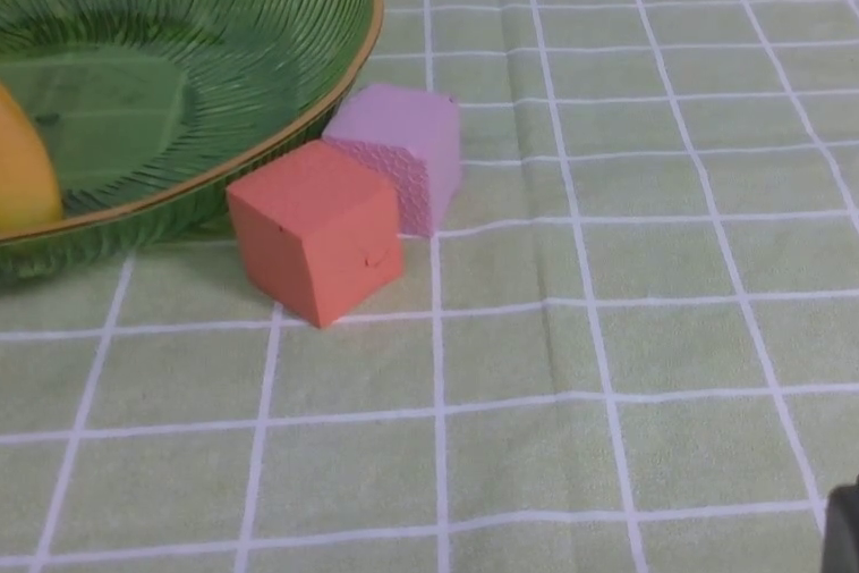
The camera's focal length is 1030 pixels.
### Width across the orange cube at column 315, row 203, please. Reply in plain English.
That'd be about 5.7 centimeters.

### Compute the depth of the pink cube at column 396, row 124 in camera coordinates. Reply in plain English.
Maybe 34.7 centimeters.

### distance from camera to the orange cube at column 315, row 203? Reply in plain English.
About 31.5 centimeters from the camera.

